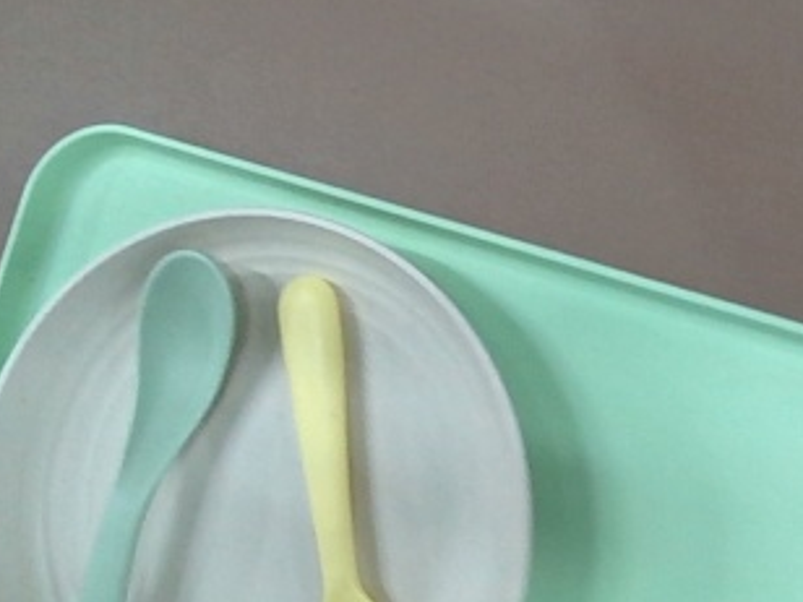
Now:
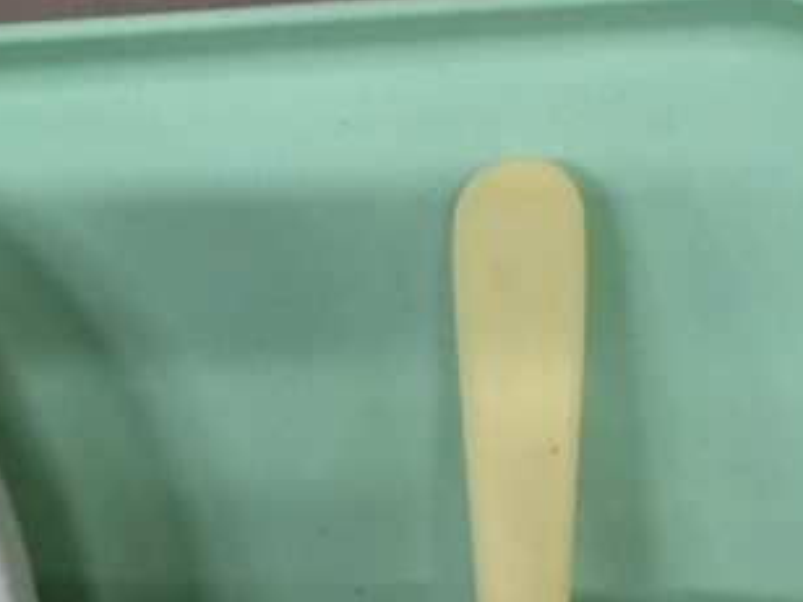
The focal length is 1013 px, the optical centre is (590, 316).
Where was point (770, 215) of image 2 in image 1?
out of view
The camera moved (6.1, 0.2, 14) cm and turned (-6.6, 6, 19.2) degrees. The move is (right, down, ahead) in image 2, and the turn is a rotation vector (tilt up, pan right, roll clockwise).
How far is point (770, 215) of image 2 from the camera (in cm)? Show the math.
In image 1: out of view, so can't triangulate
Depth ≈ 16.3 cm
